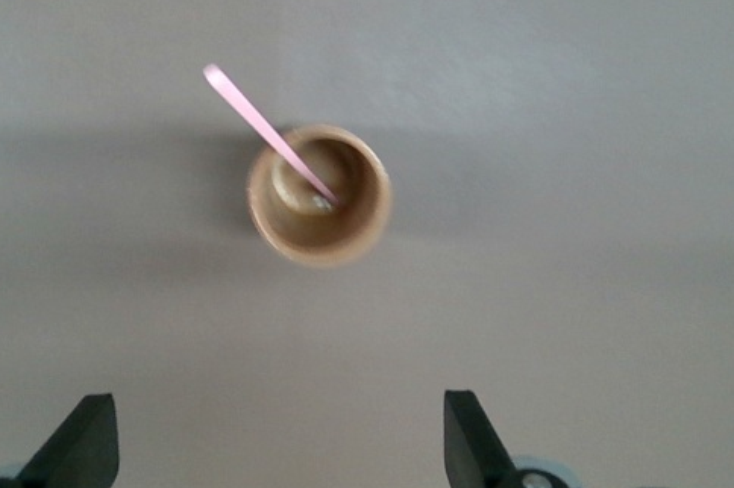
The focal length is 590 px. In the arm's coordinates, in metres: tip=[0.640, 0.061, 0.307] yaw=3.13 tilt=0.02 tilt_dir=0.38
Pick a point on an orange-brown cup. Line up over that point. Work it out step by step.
Orange-brown cup: pixel (317, 234)
Spot straight below the gripper: (307, 234)
Gap right in the picture ≈ 0.006 m
Gap up in the picture ≈ -0.002 m
Picture right, in the arm's axes = (cos(yaw), sin(yaw)) = (cos(3.13), sin(3.13)) = (-1.000, 0.012)
Picture up, in the arm's axes = (-sin(yaw), cos(yaw)) = (-0.012, -1.000)
Move = gap right · picture right + gap up · picture up = 0.006 · (-1.000, 0.012) + (-0.002) · (-0.012, -1.000) = (-0.006, 0.002) m
Target = tip + move = (0.640, 0.061) + (-0.006, 0.002) = (0.634, 0.063) m
Length of the move = √((-0.006)² + 0.002²) = 0.006 m
Already lined up (within 0.02 m)? 0.006 < 0.02, so yes
